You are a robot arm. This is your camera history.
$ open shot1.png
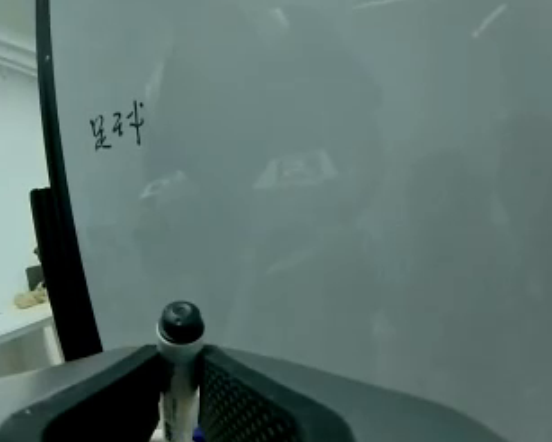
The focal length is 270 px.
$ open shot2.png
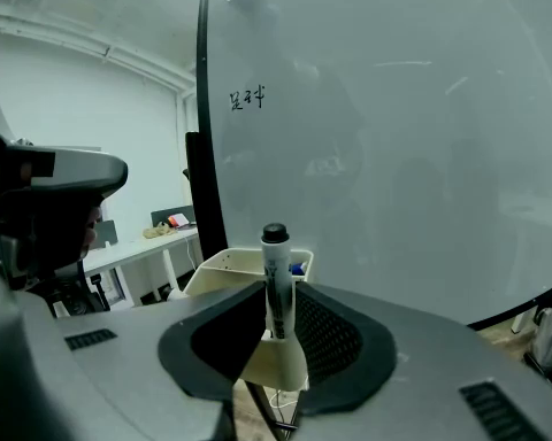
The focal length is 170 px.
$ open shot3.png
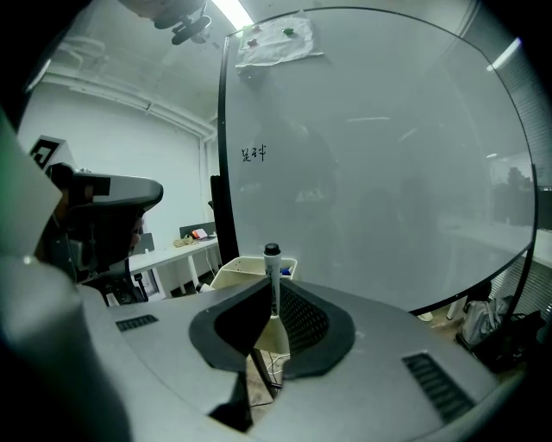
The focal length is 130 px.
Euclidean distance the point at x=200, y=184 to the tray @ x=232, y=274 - 262 cm
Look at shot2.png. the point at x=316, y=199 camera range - 18 cm
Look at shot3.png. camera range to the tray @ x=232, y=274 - 19 cm
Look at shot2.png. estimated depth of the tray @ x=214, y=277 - 18 cm
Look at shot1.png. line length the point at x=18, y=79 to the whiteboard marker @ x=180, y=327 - 293 cm
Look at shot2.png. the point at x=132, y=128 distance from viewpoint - 157 cm
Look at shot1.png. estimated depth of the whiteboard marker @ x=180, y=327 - 9 cm
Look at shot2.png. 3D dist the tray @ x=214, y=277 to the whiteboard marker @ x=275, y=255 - 12 cm
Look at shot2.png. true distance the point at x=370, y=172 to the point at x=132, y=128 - 254 cm
